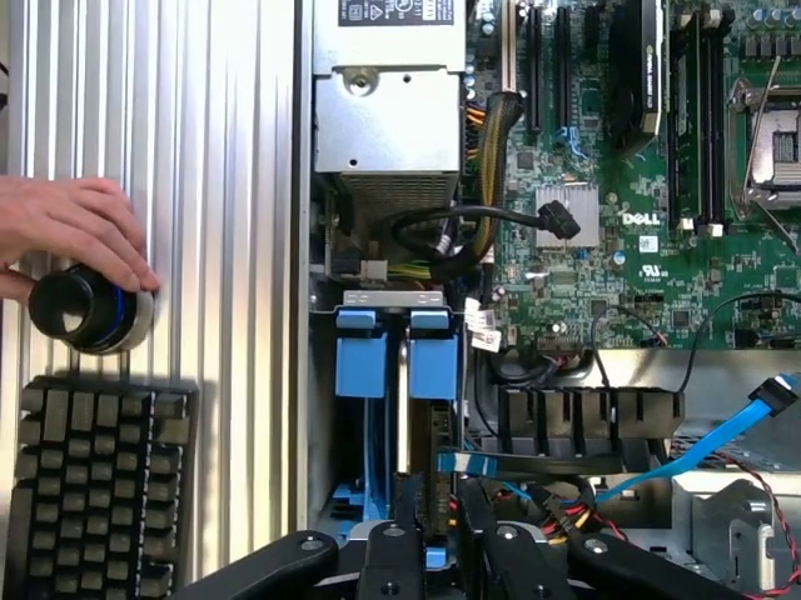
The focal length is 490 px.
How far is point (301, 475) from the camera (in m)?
0.202
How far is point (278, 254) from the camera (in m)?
0.382
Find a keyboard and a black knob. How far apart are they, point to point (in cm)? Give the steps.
Keyboard: pixel (94, 488), depth ≈ 34.6 cm
Black knob: pixel (89, 310), depth ≈ 33.6 cm
Difference across the image ≈ 12.7 cm
Depth difference = 34.6 - 33.6 = 1.0 cm
Distance = √(difference across the image² + depth difference²) = √(12.7² + 1.0²) = 12.7 cm
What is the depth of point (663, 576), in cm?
8.3
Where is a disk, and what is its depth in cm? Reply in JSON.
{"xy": [424, 461], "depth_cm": 22.1}
